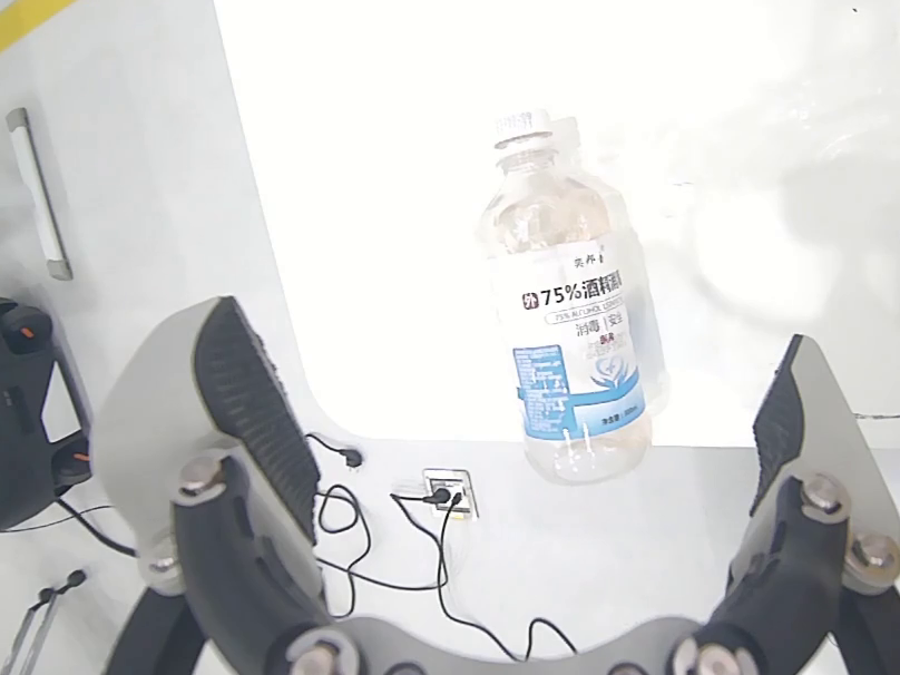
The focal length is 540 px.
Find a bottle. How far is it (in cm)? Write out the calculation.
Pixel: (546, 234)
Opposite edges: (521, 112), (601, 479)
Apparent span = √((601 - 521)² + (479 - 112)²) = 376 px
Actual span ≈ 17.6 cm
Distance from the camera = focal length × actual span / apparent span = 540 × 17.6 / 376 = 25.3 cm
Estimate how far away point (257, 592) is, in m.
0.070
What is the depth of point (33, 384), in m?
1.507
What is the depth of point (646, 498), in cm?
97.0
